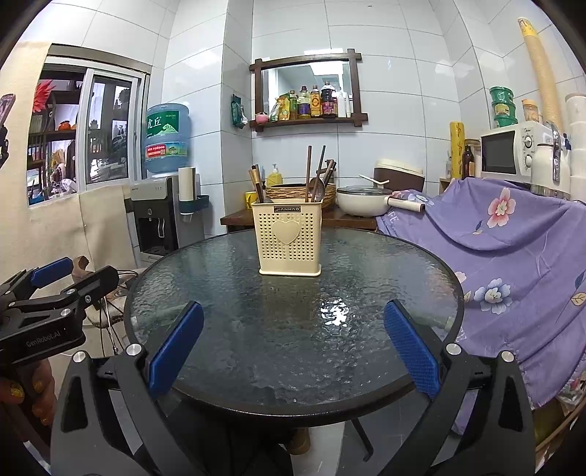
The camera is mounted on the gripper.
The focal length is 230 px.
Q: Determine the distance from the point at (347, 167) to the point at (433, 299). Report lengths in millimeters. Reply in plain English.
A: approx 1176 millimeters
Q: Tell me the distance from the viewpoint to the point at (328, 87). Report lengths in millimeters. Reply in plain English.
A: The camera is 1164 millimeters from the point at (328, 87).
Q: When you look at this photo, can you tell me which of the two, the point at (145, 384) or the point at (195, 290), is positioned farther away from the camera that took it? Reply in plain English.
A: The farther one is the point at (195, 290).
Q: Am I right that the point at (109, 302) is closer to the camera than the point at (433, 299), or not? (Y/N)
A: N.
